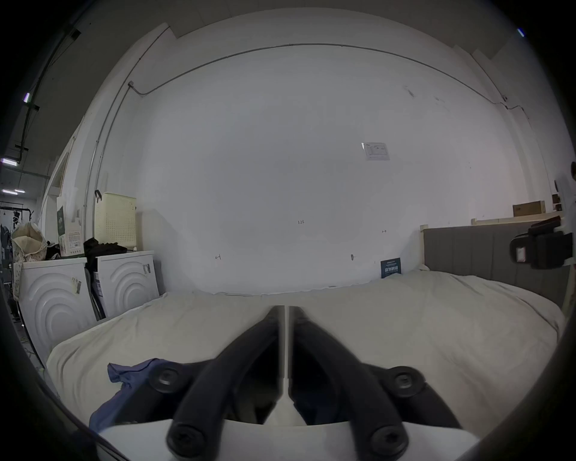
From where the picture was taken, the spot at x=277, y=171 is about 118.4 centimeters away.
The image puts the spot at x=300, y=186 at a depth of 117.3 centimeters.
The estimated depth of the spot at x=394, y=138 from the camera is 113.6 centimeters.
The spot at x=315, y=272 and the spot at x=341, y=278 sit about 19.2 centimeters from each other.
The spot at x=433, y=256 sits 88.6 centimeters from the camera.
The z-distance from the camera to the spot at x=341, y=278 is 113.2 centimeters.
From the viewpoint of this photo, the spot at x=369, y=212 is 113.8 centimeters away.
